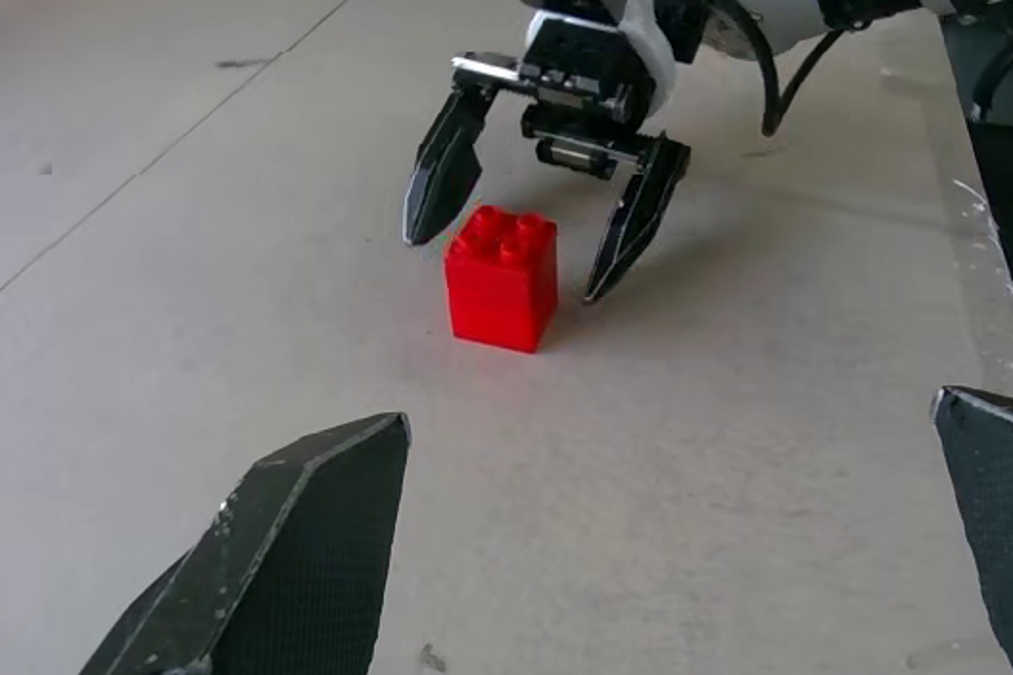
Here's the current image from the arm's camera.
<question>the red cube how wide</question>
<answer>Approximately 4.2 centimetres.</answer>
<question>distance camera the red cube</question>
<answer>About 25.9 centimetres.</answer>
